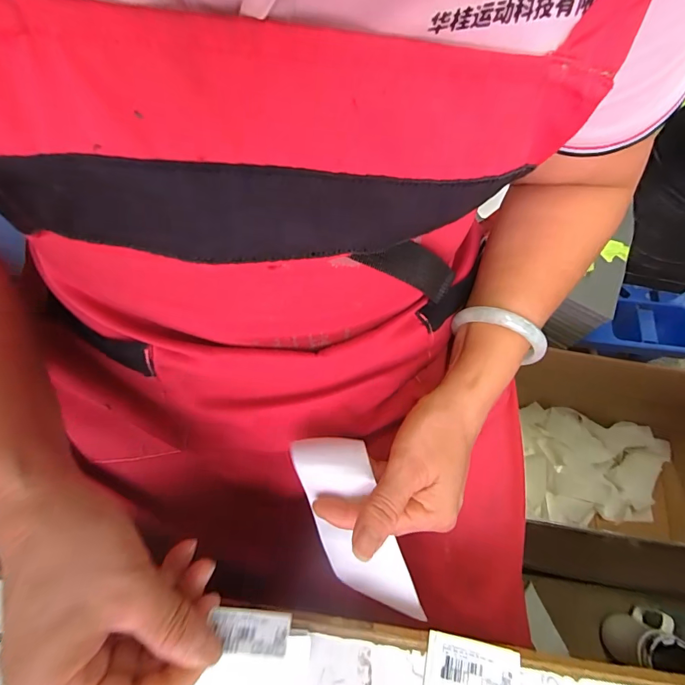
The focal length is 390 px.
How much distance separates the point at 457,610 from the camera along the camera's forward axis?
0.298 meters

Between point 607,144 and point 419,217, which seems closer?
point 419,217

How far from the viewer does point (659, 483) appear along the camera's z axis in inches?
37.28

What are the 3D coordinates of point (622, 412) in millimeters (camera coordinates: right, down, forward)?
(694, 173, 958)

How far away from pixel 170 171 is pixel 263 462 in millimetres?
232

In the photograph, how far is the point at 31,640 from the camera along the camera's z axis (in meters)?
0.163

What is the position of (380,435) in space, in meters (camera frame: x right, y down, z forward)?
(0.030, 0.074, 0.307)

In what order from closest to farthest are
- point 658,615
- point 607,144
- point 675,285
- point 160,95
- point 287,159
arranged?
point 160,95 < point 287,159 < point 607,144 < point 658,615 < point 675,285

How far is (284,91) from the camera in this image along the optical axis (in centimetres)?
14.5

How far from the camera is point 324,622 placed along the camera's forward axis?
0.256 meters

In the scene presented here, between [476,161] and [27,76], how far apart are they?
0.176 m

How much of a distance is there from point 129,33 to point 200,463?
30.7cm

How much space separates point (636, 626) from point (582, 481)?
0.988ft

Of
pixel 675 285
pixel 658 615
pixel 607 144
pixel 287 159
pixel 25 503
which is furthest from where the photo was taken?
pixel 675 285

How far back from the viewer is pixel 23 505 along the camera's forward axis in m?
0.182

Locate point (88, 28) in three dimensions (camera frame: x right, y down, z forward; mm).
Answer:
(-81, -100, 123)

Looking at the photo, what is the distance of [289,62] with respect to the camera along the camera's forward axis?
0.455 feet

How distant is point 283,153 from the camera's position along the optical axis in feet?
0.526

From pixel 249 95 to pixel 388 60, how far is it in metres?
0.053

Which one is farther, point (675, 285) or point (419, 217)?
point (675, 285)

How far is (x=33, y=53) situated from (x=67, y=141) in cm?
2.5

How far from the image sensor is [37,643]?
6.43 inches

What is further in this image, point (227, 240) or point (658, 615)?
point (658, 615)
